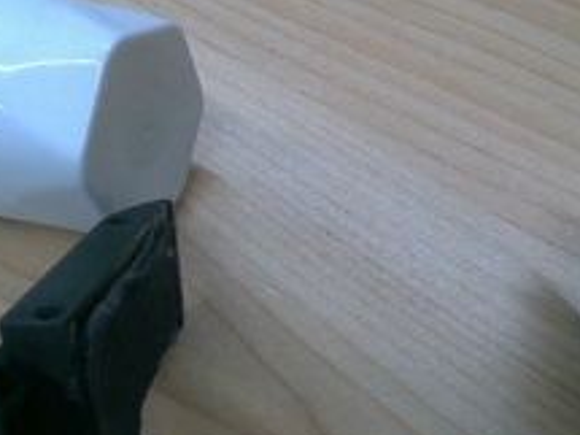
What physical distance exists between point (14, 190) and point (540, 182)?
9.6 cm

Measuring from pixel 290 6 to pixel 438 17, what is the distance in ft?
0.119

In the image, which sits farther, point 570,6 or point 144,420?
point 570,6

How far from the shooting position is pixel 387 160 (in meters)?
0.121

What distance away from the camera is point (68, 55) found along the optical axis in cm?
8.4

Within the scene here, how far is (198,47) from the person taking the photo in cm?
13.7

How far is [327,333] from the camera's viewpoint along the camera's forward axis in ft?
0.344

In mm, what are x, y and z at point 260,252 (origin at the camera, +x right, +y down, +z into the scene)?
(-5, 7, 113)

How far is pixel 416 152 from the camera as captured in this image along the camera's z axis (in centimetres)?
12.1

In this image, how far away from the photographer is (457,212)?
114 mm

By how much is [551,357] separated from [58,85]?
0.299ft

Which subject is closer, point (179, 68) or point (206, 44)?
point (179, 68)

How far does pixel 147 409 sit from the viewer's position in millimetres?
101

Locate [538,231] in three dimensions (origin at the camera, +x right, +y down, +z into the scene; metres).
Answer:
(0.049, 0.003, 0.112)

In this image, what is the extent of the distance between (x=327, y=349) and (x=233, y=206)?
0.111 ft

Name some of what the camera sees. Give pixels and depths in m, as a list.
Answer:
- white ribbed cap (71, 112): 0.083 m

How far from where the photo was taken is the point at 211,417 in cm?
9.9

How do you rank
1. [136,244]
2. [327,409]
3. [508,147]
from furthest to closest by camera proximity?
[508,147] → [327,409] → [136,244]
